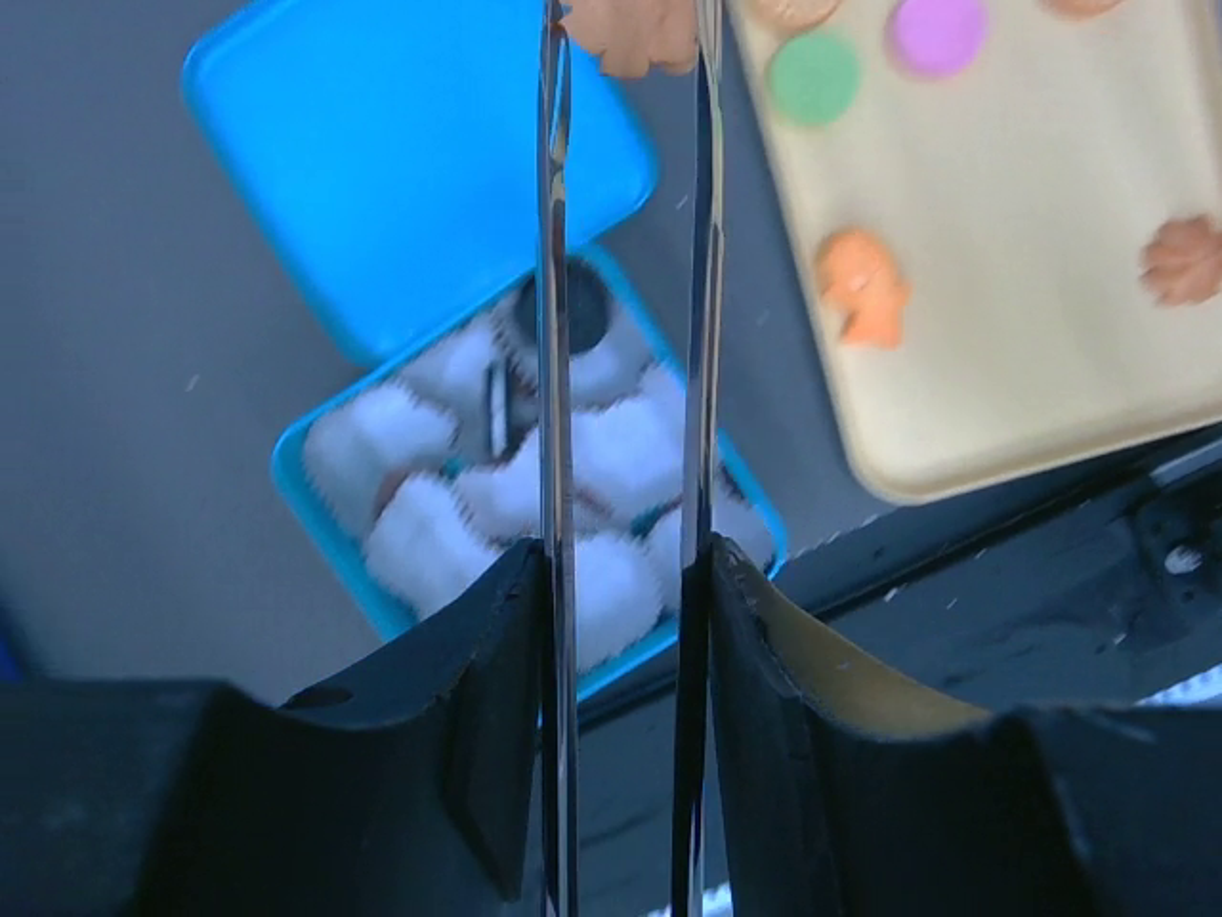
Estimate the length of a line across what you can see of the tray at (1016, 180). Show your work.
True span ≈ 21.3 cm
Edges: (976, 62), (976, 486)
Span in the image = 486 - 62 = 424 px
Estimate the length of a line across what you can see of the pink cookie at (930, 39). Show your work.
True span ≈ 4.6 cm
Edges: (890, 39), (984, 39)
Span in the image = 984 - 890 = 94 px
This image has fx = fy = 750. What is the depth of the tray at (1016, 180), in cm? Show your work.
Distance from the camera = focal length * true span / span in the image = 750 * 21.3 / 424 = 37.7 cm
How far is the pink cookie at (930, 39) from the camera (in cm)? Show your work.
Distance from the camera = focal length * true span / span in the image = 750 * 4.6 / 94 = 36.7 cm
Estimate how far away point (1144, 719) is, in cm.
3.3
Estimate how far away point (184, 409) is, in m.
0.401
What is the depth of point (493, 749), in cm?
8.7
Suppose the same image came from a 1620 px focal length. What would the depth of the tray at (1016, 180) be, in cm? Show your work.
Distance from the camera = focal length * true span / span in the image = 1620 * 21.3 / 424 = 81.4 cm
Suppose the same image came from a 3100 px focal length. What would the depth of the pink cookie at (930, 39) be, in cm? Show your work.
Distance from the camera = focal length * true span / span in the image = 3100 * 4.6 / 94 = 151.7 cm
